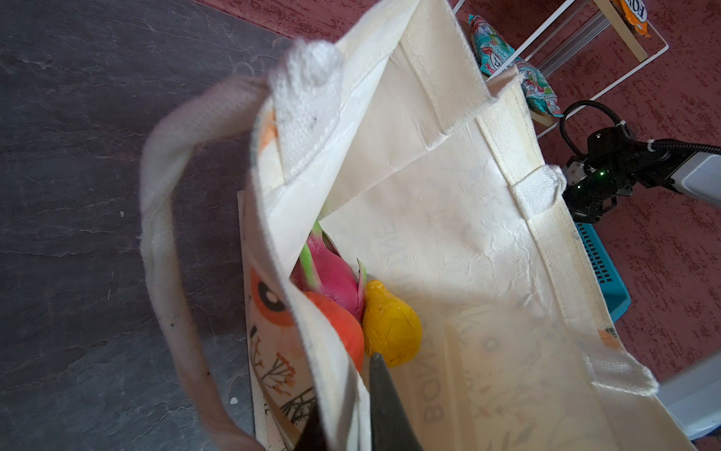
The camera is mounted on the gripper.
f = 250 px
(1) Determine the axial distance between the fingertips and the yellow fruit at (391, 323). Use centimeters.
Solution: around 12.2 centimeters
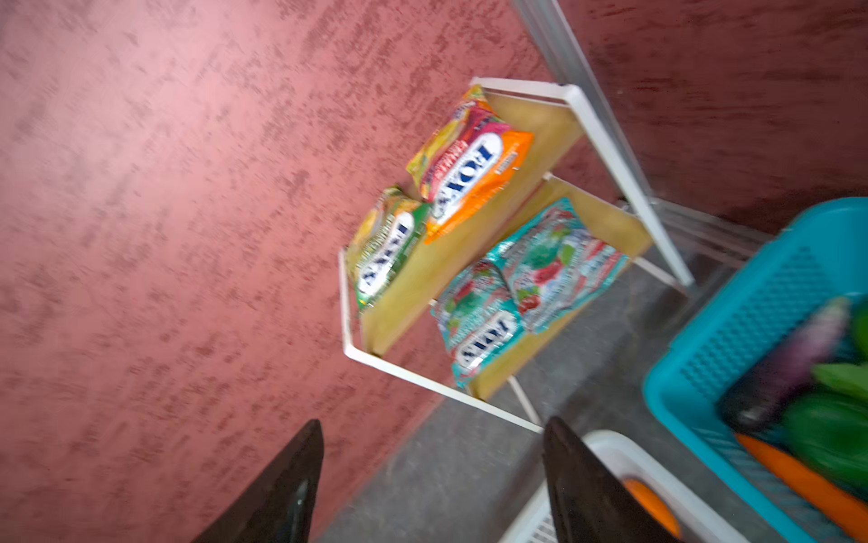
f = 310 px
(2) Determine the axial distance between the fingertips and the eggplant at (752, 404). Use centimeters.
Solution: around 15.0 centimeters
